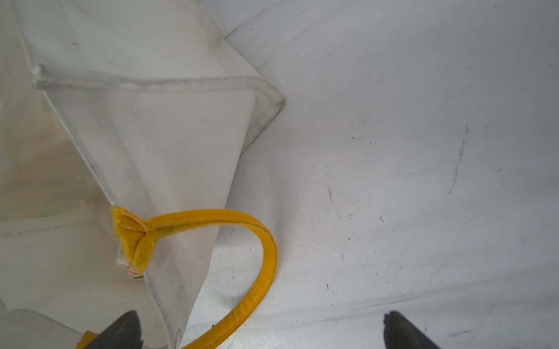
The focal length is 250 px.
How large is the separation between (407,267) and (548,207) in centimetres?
10.7

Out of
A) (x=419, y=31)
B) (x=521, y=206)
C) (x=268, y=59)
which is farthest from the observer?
(x=268, y=59)

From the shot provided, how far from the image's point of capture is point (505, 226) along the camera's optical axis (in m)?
0.21

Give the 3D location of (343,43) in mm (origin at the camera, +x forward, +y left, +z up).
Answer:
(282, -69, 134)

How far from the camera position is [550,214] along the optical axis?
199 millimetres

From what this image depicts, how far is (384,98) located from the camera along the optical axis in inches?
10.07

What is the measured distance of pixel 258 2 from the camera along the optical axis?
0.34 m

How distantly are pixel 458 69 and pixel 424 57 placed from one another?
0.03 metres

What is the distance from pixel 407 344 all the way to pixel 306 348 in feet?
0.63

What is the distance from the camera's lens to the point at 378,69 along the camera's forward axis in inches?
10.34

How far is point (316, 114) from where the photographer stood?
278 millimetres

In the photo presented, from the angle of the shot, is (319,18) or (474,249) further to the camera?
(319,18)

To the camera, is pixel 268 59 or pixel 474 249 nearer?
pixel 474 249

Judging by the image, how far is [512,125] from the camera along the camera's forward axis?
0.22 meters

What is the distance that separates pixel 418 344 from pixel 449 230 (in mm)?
174

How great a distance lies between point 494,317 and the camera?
198mm

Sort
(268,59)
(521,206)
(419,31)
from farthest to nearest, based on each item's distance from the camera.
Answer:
1. (268,59)
2. (419,31)
3. (521,206)

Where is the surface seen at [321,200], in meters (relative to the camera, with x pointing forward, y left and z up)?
(0.259, -0.042, -0.026)

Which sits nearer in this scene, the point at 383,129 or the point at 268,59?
the point at 383,129

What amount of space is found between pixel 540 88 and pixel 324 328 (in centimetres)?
26.3

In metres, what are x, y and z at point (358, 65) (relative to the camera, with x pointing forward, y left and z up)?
(0.271, -0.082, 0.107)

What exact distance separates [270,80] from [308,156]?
0.342ft

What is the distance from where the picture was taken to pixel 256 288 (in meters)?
0.26
